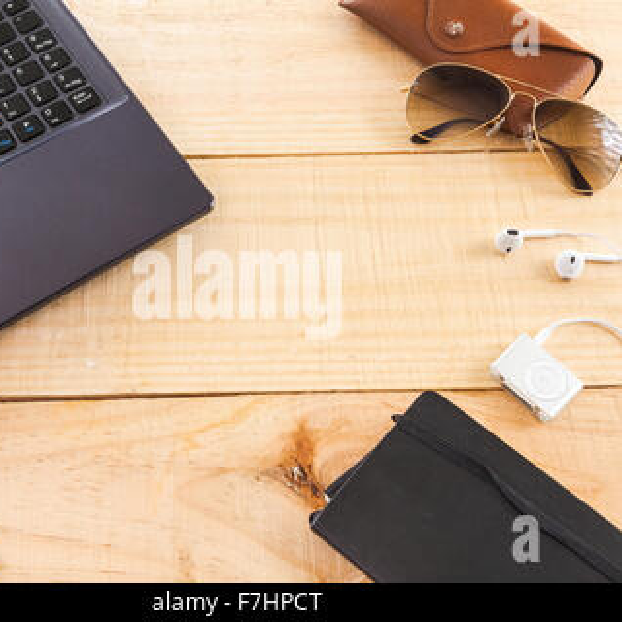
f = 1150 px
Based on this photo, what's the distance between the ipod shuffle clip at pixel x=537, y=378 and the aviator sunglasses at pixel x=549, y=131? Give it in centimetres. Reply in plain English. Measured in 3D, the distance from the ipod shuffle clip at pixel x=537, y=378 to the aviator sunglasses at pixel x=549, y=131 is 14.7 centimetres.
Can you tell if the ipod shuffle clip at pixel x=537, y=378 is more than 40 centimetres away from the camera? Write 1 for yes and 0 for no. 1
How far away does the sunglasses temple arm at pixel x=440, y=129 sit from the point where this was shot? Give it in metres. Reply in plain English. Looking through the camera, the sunglasses temple arm at pixel x=440, y=129 is about 0.660 metres away.
